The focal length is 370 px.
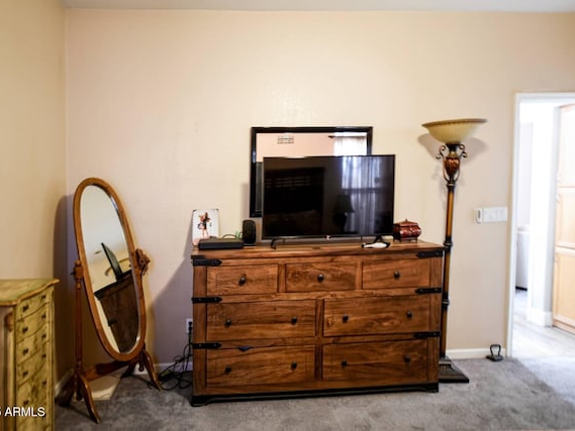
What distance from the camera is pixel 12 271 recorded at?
6.69ft

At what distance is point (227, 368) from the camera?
227 cm

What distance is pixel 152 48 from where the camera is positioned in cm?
267

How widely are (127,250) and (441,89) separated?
2.61 m

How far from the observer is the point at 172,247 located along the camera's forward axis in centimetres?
274

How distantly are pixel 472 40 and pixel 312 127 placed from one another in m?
1.42

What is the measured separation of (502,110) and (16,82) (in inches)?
128

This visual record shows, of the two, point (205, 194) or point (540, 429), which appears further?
point (205, 194)

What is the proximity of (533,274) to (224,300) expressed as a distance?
3.31 meters

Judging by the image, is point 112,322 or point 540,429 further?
point 112,322

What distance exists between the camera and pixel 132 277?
2.60 meters

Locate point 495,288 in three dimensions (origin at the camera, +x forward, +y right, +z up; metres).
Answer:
(2.90, 1.66, -0.58)

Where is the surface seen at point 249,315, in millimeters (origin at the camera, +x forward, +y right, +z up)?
(2274, -235, -615)

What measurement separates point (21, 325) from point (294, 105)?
6.87ft

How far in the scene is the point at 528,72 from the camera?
2822mm

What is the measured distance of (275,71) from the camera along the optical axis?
273cm

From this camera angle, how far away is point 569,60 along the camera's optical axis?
281cm

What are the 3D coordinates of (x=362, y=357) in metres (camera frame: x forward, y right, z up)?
(2.35, 0.48, -0.91)

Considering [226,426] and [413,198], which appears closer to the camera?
[226,426]

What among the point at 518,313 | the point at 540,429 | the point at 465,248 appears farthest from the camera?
the point at 518,313

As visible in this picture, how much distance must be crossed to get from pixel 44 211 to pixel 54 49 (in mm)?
1077

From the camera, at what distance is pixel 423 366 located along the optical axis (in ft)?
7.85

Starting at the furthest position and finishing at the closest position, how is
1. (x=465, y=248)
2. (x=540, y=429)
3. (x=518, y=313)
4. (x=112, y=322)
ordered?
(x=518, y=313), (x=465, y=248), (x=112, y=322), (x=540, y=429)
